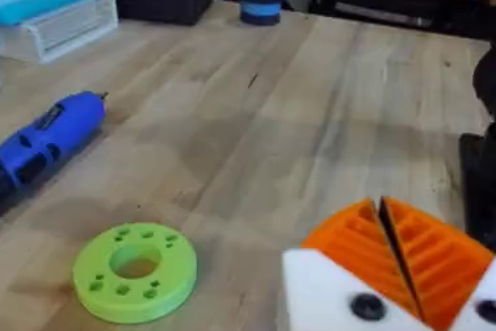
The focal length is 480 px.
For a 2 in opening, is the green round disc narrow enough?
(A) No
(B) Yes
A
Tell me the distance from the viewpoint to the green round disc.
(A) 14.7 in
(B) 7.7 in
A
